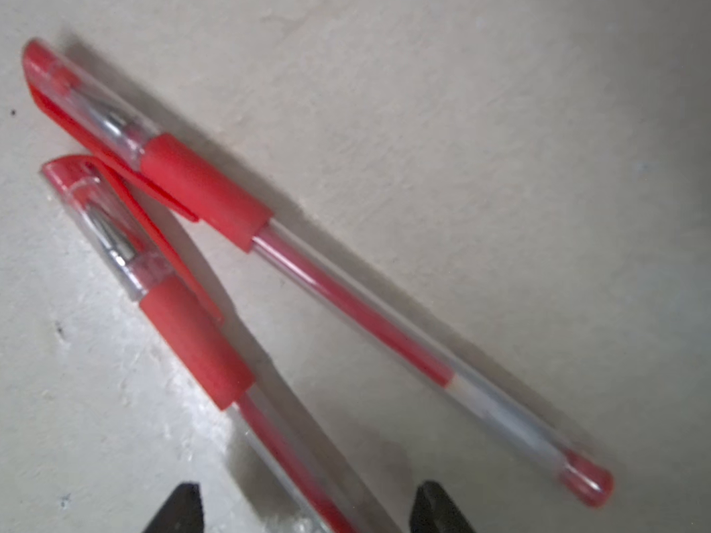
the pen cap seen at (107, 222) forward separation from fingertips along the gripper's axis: 3.4 centimetres
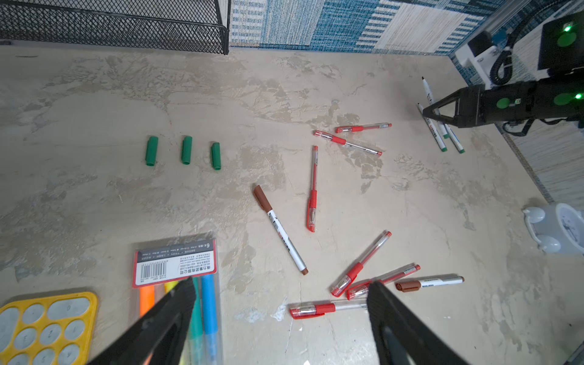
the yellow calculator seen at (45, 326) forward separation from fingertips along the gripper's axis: 5.7 centimetres
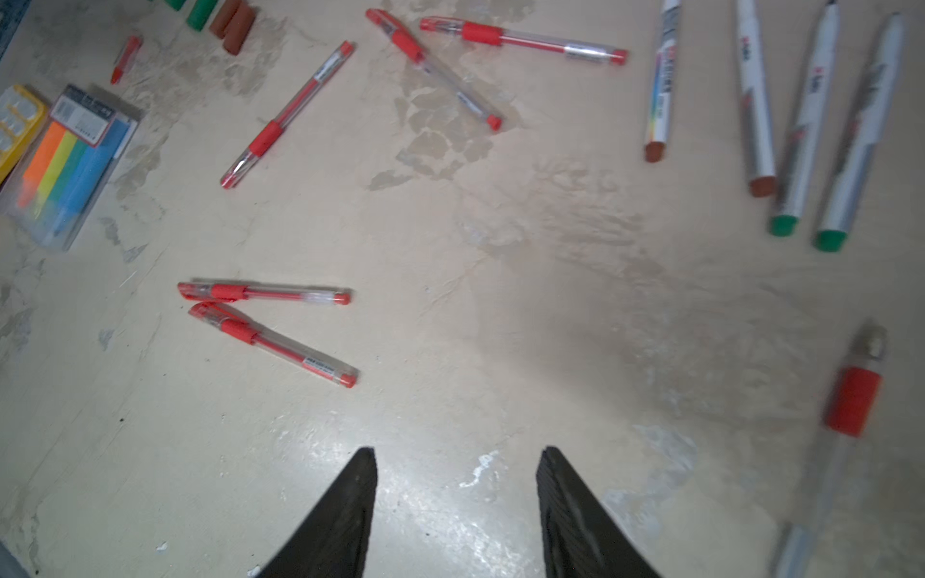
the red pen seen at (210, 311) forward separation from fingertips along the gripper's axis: 15.4 centimetres
